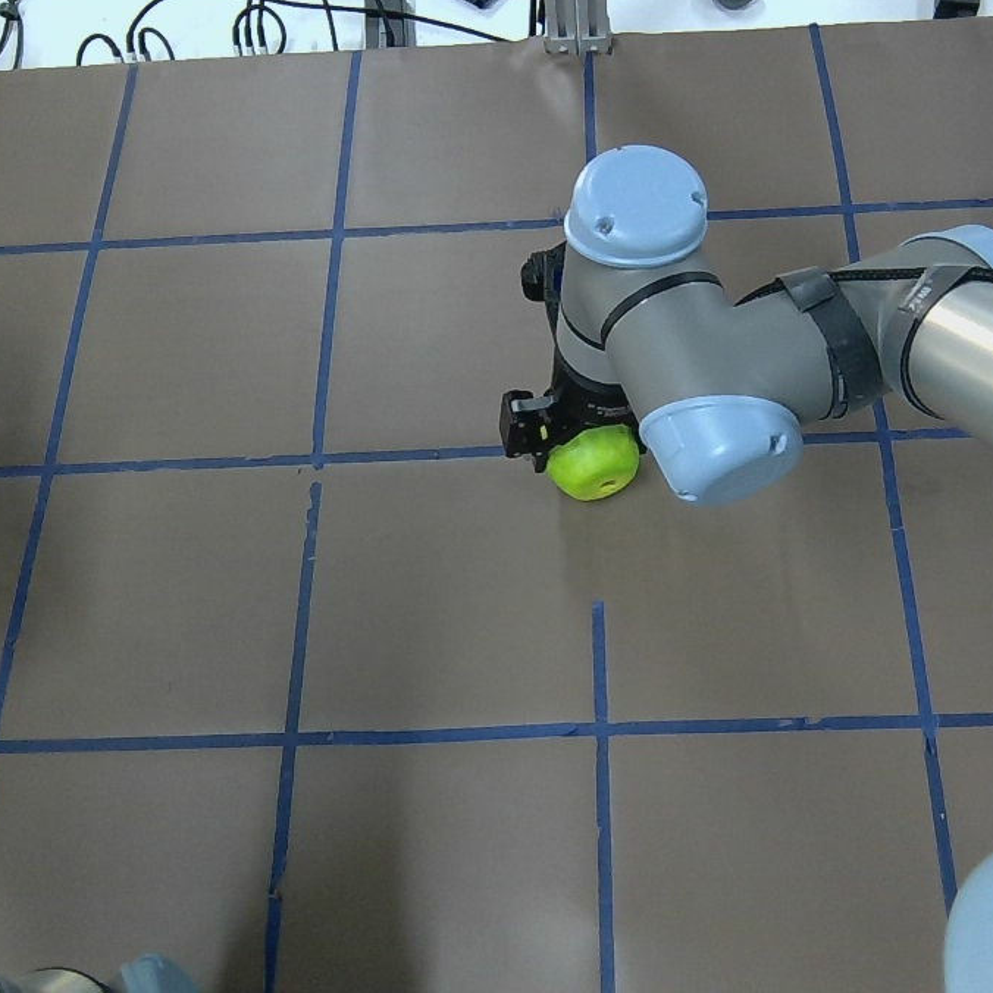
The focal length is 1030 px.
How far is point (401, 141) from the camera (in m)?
1.038
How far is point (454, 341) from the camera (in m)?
0.940
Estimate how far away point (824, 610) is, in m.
0.816
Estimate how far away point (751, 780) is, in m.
0.766
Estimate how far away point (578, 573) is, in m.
0.837
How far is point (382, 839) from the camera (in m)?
0.765
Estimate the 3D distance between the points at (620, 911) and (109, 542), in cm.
51.6
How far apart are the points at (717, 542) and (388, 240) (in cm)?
43.3
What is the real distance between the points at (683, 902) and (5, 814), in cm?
51.9
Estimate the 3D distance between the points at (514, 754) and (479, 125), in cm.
62.2
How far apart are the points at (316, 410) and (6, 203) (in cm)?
42.4
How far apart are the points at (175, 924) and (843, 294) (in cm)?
63.9
